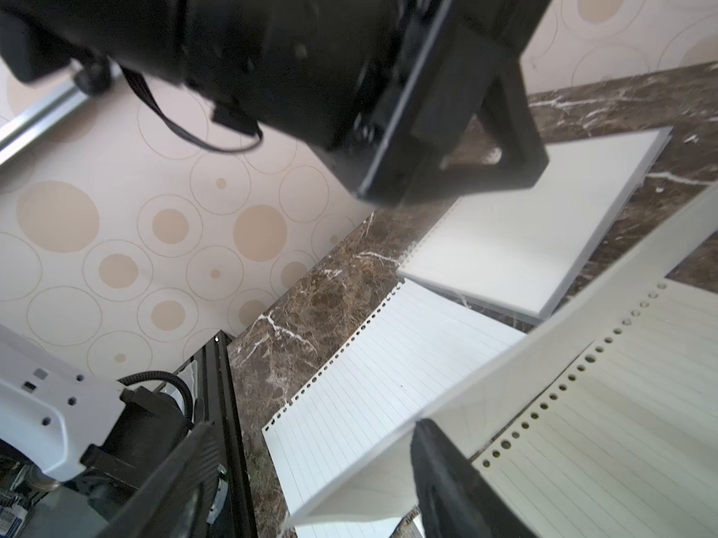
What's the spacing between the jaw tips and the small notebook at <422, 340>? Report lengths in cm.
Answer:
From the end effector fingertips to the small notebook at <422, 340> it is 26.1cm.
